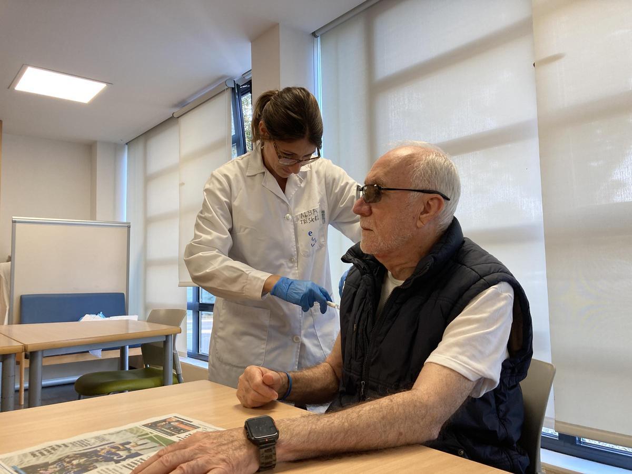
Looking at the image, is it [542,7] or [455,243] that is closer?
[455,243]

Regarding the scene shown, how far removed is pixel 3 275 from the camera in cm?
489

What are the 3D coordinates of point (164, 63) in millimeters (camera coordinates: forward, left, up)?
(3924, 1206, 1382)

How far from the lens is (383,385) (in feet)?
3.76

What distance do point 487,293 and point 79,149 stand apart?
6.28 meters

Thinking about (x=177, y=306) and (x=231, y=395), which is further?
(x=177, y=306)

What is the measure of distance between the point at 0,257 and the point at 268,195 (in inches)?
204

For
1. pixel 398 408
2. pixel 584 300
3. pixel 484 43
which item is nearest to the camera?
pixel 398 408

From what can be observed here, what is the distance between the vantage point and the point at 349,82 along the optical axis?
3.30 metres

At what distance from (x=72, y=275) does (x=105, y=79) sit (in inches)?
82.3

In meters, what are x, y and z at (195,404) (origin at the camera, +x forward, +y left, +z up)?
(1.12, 0.27, -0.38)

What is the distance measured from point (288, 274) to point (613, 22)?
1634 millimetres

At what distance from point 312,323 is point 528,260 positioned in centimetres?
114

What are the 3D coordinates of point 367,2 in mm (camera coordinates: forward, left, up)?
(3158, -329, 1500)

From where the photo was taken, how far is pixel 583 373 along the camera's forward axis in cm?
202

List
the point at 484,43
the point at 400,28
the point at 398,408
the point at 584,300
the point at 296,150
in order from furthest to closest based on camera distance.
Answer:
the point at 400,28 → the point at 484,43 → the point at 584,300 → the point at 296,150 → the point at 398,408

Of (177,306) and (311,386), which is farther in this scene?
(177,306)

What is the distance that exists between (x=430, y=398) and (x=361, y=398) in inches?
13.7

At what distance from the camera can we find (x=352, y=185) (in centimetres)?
196

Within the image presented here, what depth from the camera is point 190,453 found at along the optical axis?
70 centimetres

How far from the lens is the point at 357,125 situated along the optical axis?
10.5 ft

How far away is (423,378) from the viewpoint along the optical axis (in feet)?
3.05

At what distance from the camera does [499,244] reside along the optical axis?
95.0 inches
